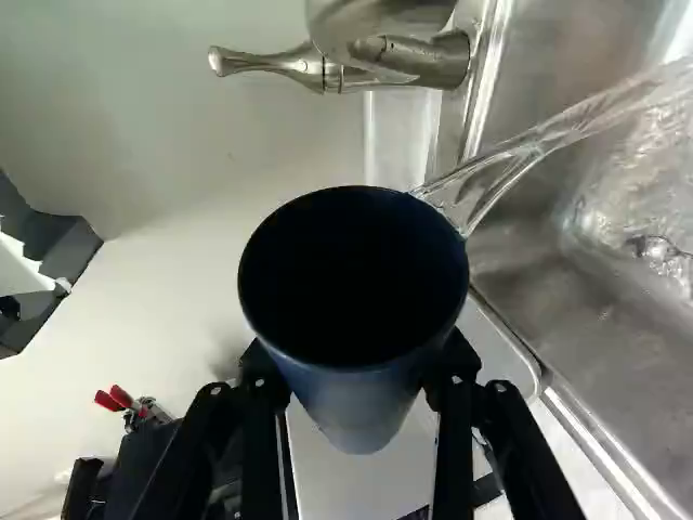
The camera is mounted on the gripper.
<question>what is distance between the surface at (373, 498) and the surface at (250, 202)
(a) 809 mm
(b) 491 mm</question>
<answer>(b)</answer>
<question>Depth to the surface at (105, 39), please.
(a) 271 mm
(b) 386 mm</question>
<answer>(a)</answer>
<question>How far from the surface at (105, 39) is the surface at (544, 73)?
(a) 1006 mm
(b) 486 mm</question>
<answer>(b)</answer>
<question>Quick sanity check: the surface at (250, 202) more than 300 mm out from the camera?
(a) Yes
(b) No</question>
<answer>(a)</answer>
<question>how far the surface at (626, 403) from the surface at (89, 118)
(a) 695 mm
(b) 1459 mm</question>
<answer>(a)</answer>
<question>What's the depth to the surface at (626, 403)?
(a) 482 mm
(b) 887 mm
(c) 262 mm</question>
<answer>(c)</answer>
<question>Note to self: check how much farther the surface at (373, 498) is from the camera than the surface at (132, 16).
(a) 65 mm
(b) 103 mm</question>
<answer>(b)</answer>
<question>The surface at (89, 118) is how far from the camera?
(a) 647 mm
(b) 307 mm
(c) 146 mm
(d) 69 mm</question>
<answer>(b)</answer>
